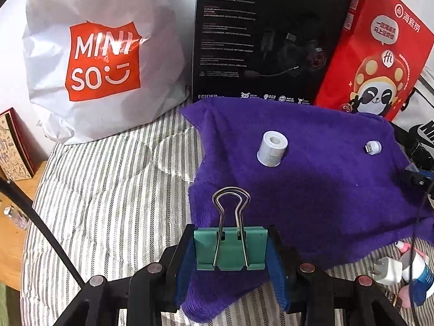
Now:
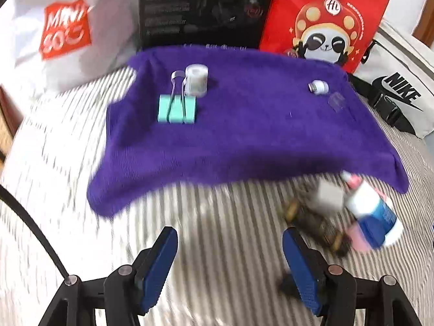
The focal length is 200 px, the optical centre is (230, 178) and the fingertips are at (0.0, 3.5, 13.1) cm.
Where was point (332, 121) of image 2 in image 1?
[384, 184]
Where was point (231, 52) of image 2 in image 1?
[296, 109]
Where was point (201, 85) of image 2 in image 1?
[279, 157]
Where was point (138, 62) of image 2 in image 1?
[196, 114]
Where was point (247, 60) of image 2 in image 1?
[311, 118]
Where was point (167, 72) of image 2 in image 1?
[233, 132]
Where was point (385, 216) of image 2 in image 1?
[427, 279]
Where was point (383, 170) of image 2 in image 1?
[424, 231]
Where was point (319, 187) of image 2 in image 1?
[387, 267]
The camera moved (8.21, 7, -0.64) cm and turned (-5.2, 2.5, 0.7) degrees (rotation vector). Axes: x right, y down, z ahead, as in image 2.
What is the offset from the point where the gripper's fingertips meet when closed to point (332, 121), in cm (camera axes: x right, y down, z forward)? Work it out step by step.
In image 1: (384, 184)
Lens distortion: too large to triangulate
Depth ≈ 25.8 cm
Right of the camera ≈ 15.0 cm
Down from the camera ≈ -8.3 cm
From the fingertips = (right, down, depth) - fingertips = (15.0, -8.3, 25.8) - (0.0, 3.5, 13.1) = (15.0, -11.8, 12.7) cm
Would the fingertips close on that exact spot? no
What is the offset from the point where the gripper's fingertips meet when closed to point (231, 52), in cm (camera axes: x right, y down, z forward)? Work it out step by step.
In image 1: (296, 109)
Lens distortion: too large to triangulate
Depth ≈ 26.4 cm
Right of the camera ≈ 0.2 cm
Down from the camera ≈ -19.4 cm
From the fingertips = (right, down, depth) - fingertips = (0.2, -19.4, 26.4) - (0.0, 3.5, 13.1) = (0.2, -22.9, 13.3) cm
Would the fingertips close on that exact spot? no
